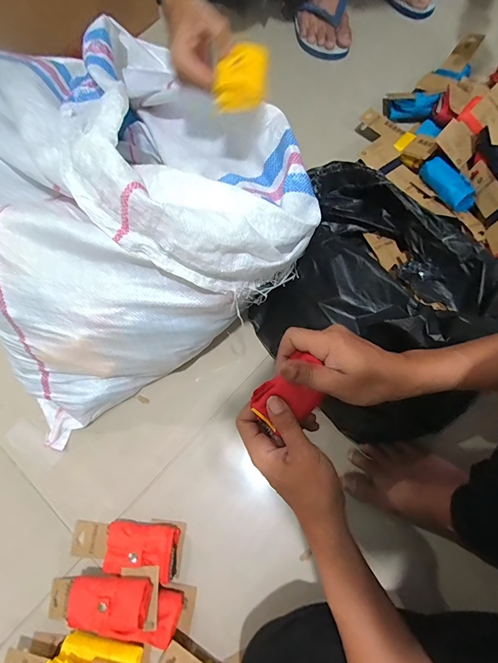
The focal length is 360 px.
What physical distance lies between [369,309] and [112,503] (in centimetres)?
46.2

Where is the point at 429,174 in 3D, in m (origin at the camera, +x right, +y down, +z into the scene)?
(0.317, -0.277, 0.630)

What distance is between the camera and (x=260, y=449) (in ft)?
1.252

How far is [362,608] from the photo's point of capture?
0.313 metres

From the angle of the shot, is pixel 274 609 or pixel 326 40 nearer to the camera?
pixel 274 609

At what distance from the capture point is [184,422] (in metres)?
0.565

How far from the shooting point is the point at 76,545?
1.676 feet

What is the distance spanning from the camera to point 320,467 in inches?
14.09

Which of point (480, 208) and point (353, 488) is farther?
point (480, 208)

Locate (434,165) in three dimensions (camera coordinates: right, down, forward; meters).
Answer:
(0.321, -0.288, 0.622)

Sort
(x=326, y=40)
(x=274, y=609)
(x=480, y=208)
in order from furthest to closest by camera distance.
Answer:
1. (x=326, y=40)
2. (x=480, y=208)
3. (x=274, y=609)

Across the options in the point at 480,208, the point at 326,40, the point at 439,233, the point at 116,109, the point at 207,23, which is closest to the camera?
the point at 116,109

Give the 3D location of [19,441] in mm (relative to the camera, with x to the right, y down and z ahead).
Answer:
(-357, 171, 557)

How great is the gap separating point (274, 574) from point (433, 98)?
0.860 metres

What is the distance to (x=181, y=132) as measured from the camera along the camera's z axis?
1.989 feet

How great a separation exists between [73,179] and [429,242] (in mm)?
515

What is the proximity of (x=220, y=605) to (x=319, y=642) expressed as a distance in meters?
0.166

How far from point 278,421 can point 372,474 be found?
0.787 feet

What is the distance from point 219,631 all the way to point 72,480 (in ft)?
0.966

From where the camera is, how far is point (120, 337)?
1.479 feet

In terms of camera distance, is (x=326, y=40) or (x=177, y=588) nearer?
(x=177, y=588)

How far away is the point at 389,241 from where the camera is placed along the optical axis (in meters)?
0.638

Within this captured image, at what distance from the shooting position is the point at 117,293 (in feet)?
1.402
